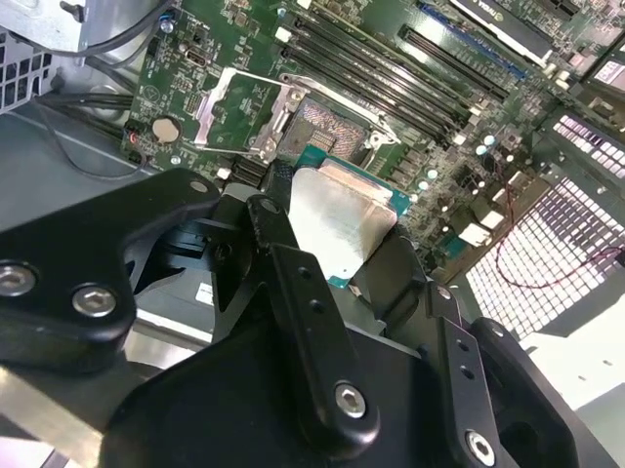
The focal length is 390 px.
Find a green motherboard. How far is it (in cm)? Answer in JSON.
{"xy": [408, 90], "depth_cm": 28.5}
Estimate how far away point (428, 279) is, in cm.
12.5
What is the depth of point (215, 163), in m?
0.325
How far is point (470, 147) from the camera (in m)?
0.311
